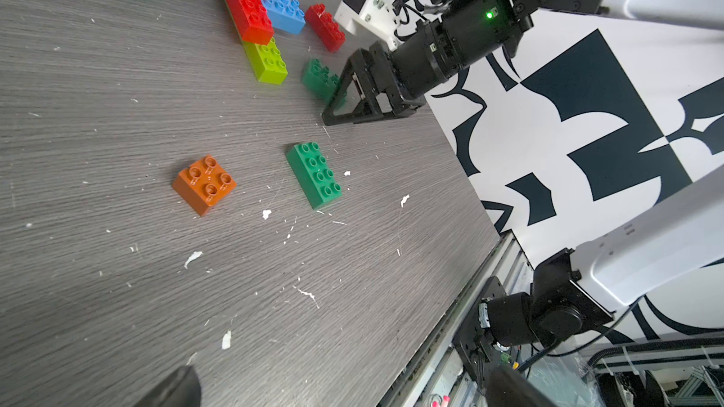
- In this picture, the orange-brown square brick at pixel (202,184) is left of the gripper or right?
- Left
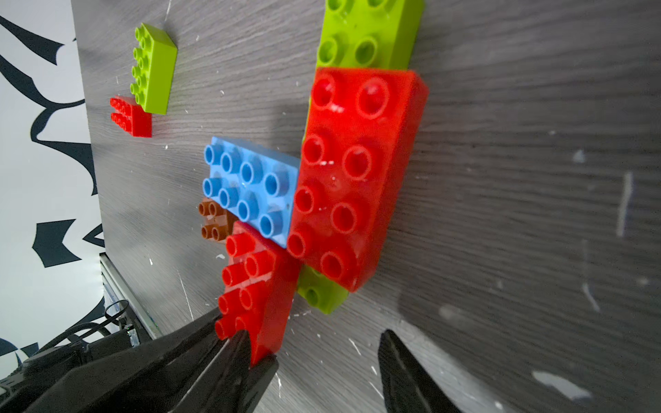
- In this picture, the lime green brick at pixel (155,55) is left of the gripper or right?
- Left
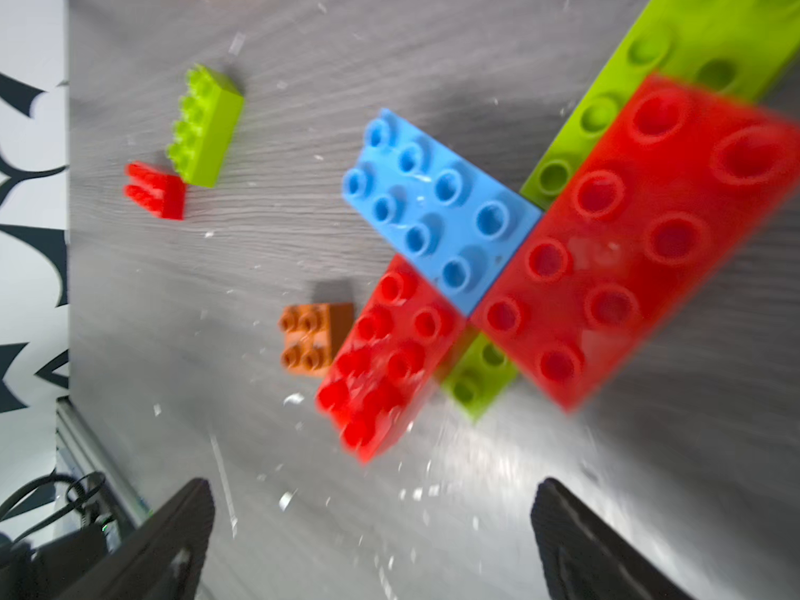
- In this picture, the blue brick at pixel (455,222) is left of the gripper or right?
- Right
